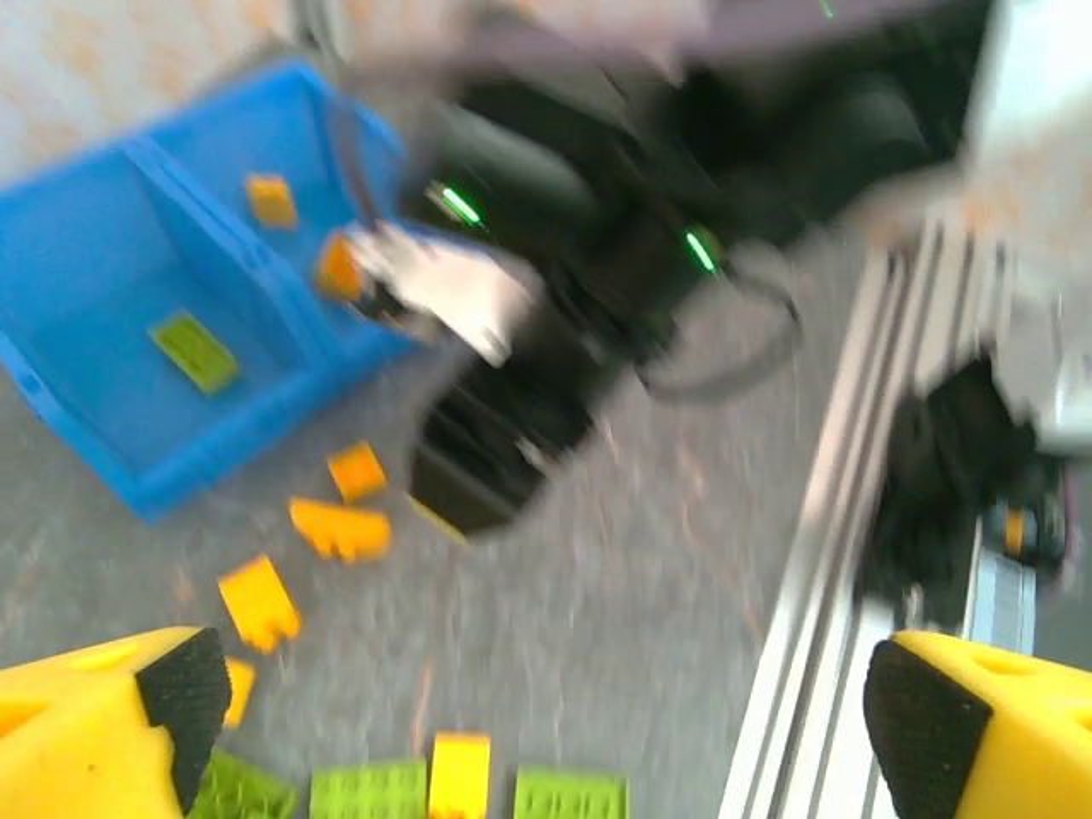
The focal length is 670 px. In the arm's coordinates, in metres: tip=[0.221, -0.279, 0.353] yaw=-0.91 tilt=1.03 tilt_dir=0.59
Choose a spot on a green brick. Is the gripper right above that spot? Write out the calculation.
Green brick: pixel (372, 792)
Where the gripper would land: (490, 797)
Error right in the image ≈ -0.066 m
Error up in the image ≈ 0.002 m
Image right, in the arm's axes = (cos(yaw), sin(yaw)) = (cos(-0.91), sin(-0.91)) = (0.614, -0.790)
Image up, in the arm's axes = (-sin(yaw), cos(yaw)) = (0.790, 0.614)
Move = error right * image right + error up * image up = -0.066 * (0.614, -0.790) + 0.002 * (0.790, 0.614) = (-0.039, 0.053) m
New position = tip + move = (0.221, -0.279) + (-0.039, 0.053) = (0.182, -0.226) m
Distance to move = sqrt((-0.039)^2 + 0.053^2) = 0.066 m
Lined up (within 0.02 m)? 0.066 >= 0.02, so no
